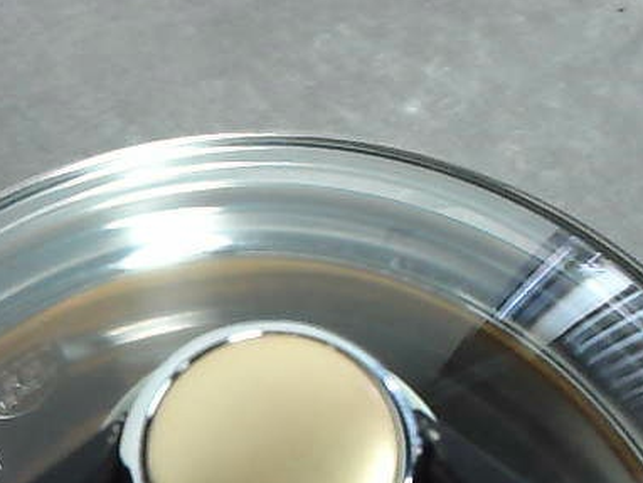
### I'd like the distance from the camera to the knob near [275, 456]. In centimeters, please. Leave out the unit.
10.1

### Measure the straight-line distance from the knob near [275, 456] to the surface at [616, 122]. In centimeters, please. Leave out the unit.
42.2

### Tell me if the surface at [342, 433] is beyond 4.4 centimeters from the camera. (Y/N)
Y

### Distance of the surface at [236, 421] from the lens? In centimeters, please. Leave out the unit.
10.4

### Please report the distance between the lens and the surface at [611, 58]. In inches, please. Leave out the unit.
20.0

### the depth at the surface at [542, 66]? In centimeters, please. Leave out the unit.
50.1

